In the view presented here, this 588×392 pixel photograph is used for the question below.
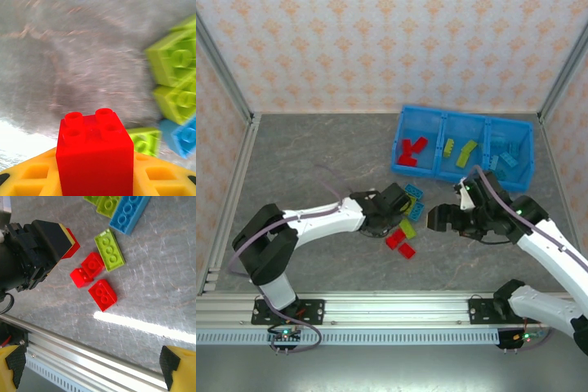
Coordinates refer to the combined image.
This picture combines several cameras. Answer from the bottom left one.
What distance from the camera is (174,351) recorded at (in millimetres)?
81

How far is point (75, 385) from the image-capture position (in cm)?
37.0

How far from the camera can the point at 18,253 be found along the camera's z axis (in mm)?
179

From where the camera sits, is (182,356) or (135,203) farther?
(135,203)

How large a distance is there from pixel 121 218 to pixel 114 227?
0.052ft

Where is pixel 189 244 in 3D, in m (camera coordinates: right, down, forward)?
(0.123, -0.067, 0.217)

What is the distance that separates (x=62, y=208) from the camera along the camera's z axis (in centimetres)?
31.4

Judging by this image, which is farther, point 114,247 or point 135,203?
point 114,247

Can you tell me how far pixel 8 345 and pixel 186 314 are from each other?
0.47 metres

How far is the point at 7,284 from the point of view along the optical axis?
0.18 meters

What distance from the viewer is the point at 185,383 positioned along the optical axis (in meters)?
0.07

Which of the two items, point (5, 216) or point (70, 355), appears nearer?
point (5, 216)

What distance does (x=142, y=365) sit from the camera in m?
0.28

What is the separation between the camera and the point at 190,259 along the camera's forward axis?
0.720ft

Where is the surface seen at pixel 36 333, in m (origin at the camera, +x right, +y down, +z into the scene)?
(-0.163, 0.104, 0.415)

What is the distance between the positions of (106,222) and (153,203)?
77mm

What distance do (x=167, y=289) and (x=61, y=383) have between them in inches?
13.32
